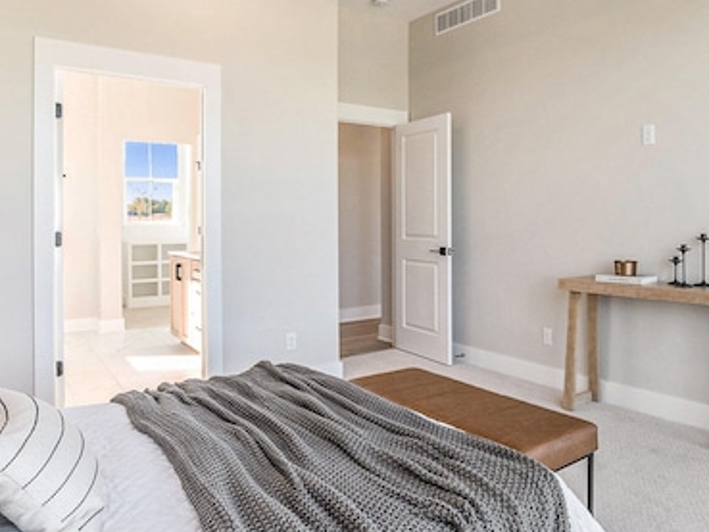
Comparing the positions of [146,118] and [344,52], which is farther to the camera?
[146,118]

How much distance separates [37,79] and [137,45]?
562mm

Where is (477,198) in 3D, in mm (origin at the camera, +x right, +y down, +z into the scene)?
(999, -545, 4675)

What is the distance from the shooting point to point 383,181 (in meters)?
6.56

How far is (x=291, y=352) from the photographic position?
4290mm

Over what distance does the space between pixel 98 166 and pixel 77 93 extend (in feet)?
2.55

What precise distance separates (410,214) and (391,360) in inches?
49.2

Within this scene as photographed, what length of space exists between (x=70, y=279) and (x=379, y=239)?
324cm

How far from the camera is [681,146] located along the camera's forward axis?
314 centimetres

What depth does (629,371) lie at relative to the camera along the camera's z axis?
3554 mm

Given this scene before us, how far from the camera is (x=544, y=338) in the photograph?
4.15 metres

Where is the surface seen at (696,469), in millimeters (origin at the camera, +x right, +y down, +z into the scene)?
(1608, 961, 2646)

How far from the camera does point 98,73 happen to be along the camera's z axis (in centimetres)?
369

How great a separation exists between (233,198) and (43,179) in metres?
1.03

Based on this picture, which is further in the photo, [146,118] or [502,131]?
[146,118]

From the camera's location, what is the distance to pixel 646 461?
9.07ft

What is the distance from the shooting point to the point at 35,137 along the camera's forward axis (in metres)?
3.47

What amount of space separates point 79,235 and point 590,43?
558cm

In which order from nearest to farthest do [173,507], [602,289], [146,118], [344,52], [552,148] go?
[173,507] → [602,289] → [552,148] → [344,52] → [146,118]

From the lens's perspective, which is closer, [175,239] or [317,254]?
[317,254]

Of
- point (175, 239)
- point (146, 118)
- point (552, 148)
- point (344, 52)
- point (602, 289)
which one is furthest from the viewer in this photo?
point (175, 239)

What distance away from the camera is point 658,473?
2.64 m

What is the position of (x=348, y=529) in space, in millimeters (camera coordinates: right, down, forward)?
(-1, 511, 1226)
